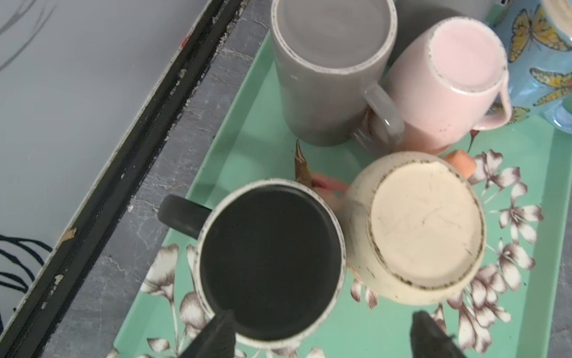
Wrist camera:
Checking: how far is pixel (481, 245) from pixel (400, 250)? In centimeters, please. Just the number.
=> 4.5
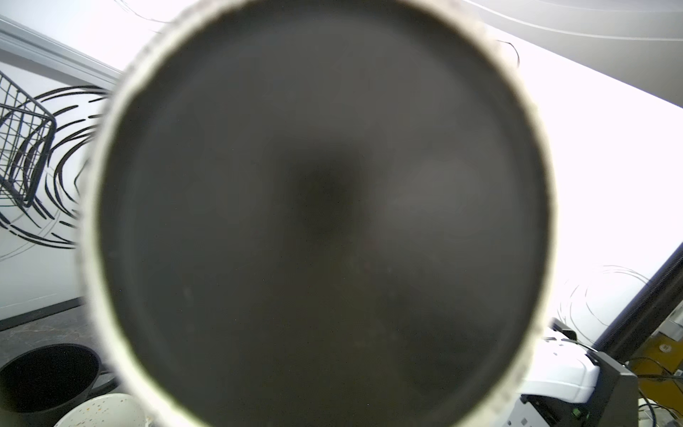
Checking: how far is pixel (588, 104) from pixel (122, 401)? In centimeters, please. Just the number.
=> 100.8
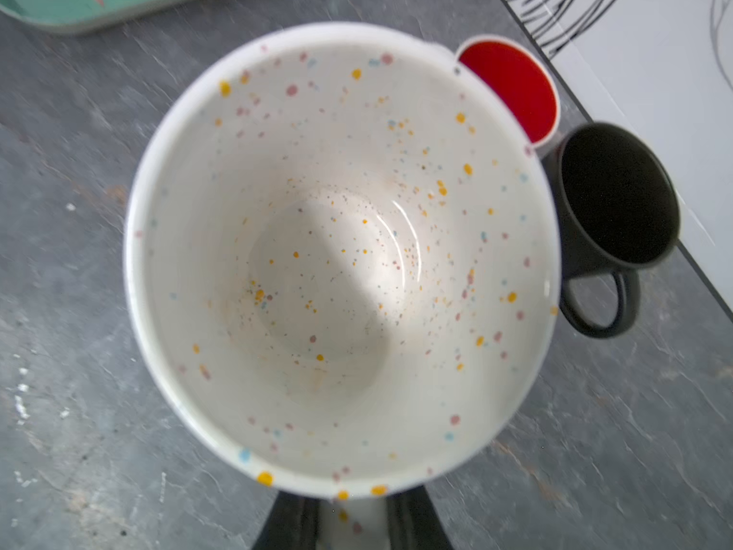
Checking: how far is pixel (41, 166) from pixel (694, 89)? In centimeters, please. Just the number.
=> 55.2
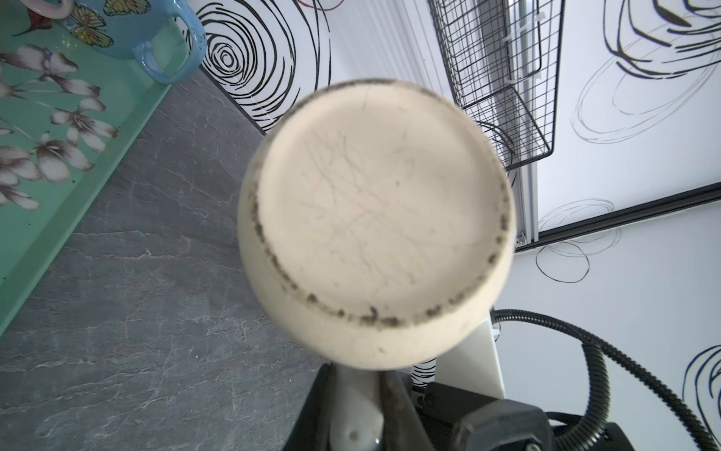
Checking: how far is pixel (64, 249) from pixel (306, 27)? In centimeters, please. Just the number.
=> 37.8
